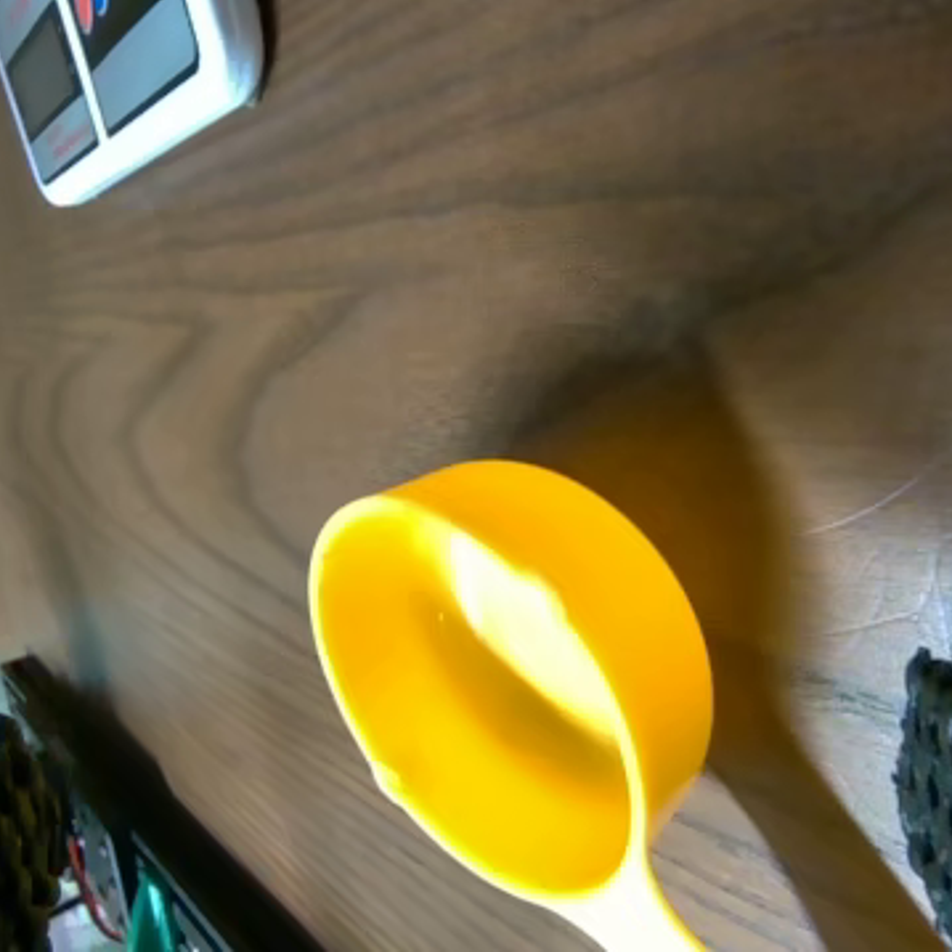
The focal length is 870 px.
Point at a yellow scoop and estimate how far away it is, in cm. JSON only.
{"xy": [507, 624], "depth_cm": 14.8}
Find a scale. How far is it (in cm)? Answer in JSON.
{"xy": [128, 67], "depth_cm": 20.8}
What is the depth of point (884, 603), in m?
0.10
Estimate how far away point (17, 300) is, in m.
0.42
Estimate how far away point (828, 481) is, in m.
0.10
